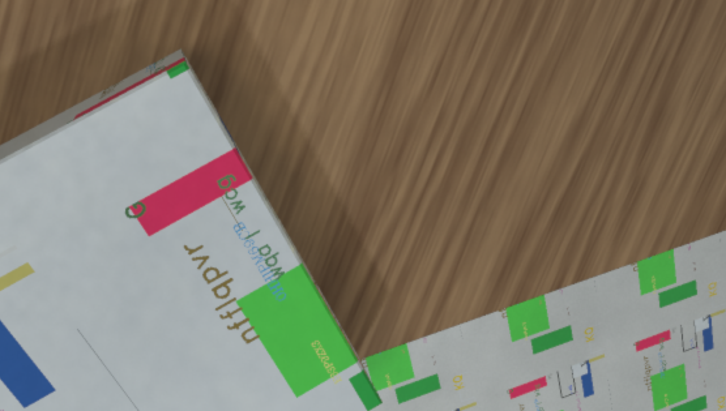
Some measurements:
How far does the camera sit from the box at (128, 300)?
Approximately 19.7 centimetres.

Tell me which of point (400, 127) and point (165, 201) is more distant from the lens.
Point (400, 127).

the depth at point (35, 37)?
Approximately 20.3 centimetres.

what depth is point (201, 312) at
Approximately 20.3 centimetres.

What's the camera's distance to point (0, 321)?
Approximately 19.0 centimetres.

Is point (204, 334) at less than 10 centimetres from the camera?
Nope.

